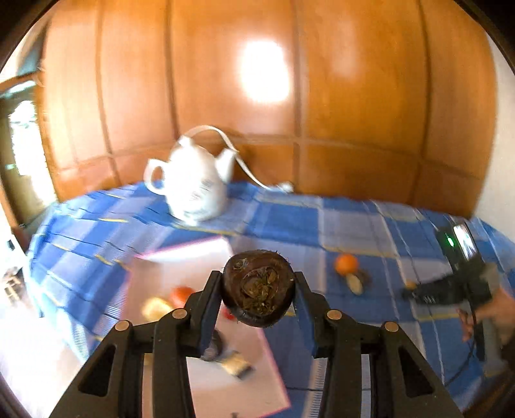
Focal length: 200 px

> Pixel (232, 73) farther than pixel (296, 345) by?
19.7 centimeters
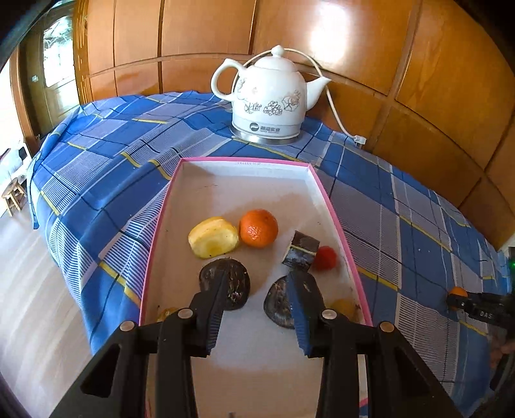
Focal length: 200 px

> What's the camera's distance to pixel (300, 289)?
9.8 centimeters
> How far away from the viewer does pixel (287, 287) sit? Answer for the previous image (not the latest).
10.5 centimeters
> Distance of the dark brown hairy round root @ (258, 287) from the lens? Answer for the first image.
10.3 centimeters
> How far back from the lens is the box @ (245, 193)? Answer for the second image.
25.7 centimeters
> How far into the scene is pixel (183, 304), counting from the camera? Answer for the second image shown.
15.8 centimeters
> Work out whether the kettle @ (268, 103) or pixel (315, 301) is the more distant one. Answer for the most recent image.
the kettle @ (268, 103)
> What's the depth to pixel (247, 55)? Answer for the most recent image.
40.3 centimeters
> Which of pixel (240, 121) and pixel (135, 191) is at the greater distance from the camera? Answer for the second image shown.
pixel (240, 121)
